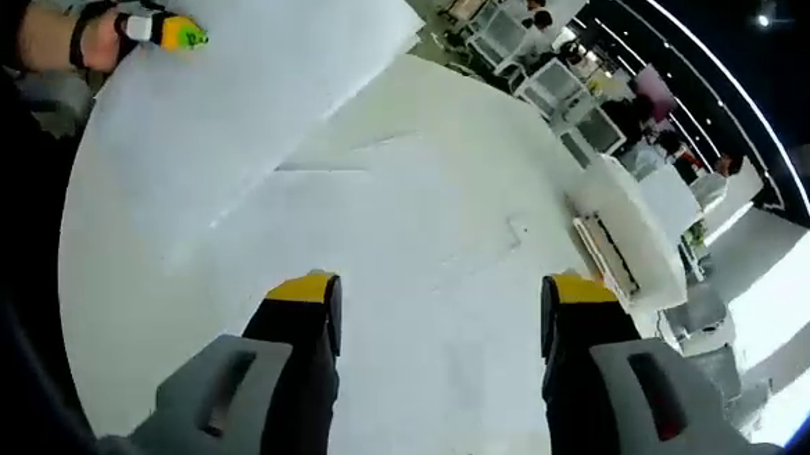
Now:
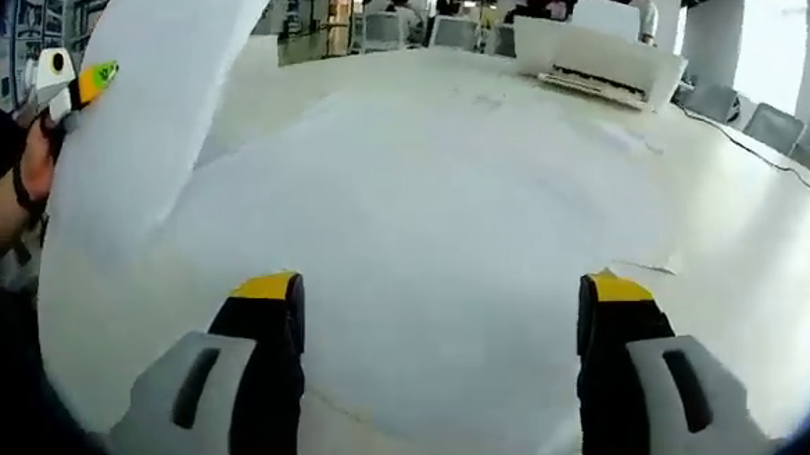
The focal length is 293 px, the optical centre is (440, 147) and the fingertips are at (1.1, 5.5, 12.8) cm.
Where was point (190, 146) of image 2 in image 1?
[261, 172]
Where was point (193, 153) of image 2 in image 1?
[260, 177]
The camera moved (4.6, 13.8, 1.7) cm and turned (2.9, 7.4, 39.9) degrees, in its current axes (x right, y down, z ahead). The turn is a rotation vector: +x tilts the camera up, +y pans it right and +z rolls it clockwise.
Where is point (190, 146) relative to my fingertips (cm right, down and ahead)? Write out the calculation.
Match in image 1: (261, 172)
Lens distortion: too large to triangulate
Estimated depth ≈ 14.4 cm
Right of the camera ≈ -16.8 cm
Down from the camera ≈ -0.1 cm
Offset = (right, down, depth) - fingertips = (-16.8, -0.1, 14.4) - (1.1, 5.5, 12.8) = (-17.9, -5.6, 1.6) cm
If I closed now, would that point be between the fingertips? no
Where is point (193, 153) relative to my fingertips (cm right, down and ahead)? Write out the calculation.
Match in image 1: (260, 177)
Lens distortion: too large to triangulate
Estimated depth ≈ 14.8 cm
Right of the camera ≈ -17.0 cm
Down from the camera ≈ 0.4 cm
Offset = (right, down, depth) - fingertips = (-17.0, 0.4, 14.8) - (1.1, 5.5, 12.8) = (-18.1, -5.1, 2.0) cm
If I closed now, would that point be between the fingertips? no
